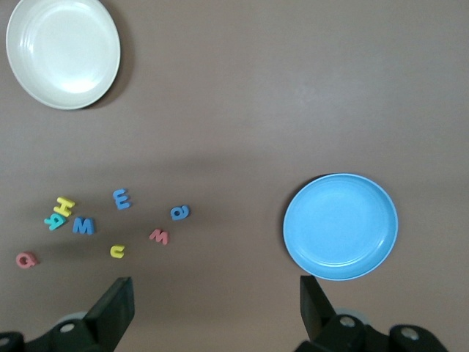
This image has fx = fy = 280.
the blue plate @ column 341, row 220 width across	19.7 centimetres
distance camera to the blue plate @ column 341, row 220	51.4 centimetres
